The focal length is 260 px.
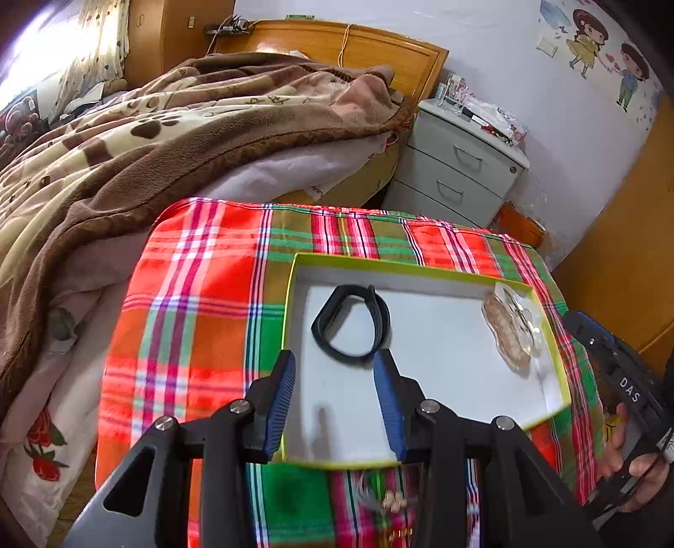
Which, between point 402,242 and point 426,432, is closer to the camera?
point 426,432

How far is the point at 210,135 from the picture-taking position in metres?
0.322

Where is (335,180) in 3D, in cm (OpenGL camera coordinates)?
(0.6, 24.5, -54.7)

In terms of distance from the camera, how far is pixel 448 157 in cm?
69.4

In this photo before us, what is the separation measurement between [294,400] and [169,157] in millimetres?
359

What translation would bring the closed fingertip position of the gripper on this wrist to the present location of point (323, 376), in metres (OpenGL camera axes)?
(-0.007, -0.026, -0.046)

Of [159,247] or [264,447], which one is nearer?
[264,447]

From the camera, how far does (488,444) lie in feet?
0.198

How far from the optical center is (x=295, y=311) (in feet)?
0.659

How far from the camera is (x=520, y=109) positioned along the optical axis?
28.28 inches

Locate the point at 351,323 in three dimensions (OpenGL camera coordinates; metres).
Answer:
(0.015, -0.027, -0.206)

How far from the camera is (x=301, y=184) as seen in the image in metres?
0.452

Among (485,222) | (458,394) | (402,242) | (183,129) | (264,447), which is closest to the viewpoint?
(264,447)

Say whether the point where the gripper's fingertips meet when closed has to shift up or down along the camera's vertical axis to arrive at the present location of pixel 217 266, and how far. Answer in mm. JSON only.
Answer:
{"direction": "up", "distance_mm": 55}

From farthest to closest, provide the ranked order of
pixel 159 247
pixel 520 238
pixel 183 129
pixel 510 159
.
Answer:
pixel 520 238
pixel 510 159
pixel 183 129
pixel 159 247

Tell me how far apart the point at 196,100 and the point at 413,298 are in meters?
0.848

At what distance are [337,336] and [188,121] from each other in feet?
2.014

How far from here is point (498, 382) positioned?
197mm

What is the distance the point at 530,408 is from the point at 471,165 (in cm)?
74.9

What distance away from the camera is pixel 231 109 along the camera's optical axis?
0.543 m

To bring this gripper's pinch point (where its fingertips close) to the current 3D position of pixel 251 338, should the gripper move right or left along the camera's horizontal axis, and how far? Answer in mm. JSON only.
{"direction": "left", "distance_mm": 60}

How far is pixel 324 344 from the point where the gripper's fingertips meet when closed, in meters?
0.051

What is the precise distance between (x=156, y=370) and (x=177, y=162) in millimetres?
299

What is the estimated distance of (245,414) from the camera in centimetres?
7.3

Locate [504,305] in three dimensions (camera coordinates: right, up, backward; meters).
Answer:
(0.166, -0.015, -0.212)

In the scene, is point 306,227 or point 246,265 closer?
point 246,265

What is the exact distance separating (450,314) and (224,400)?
20.8 cm
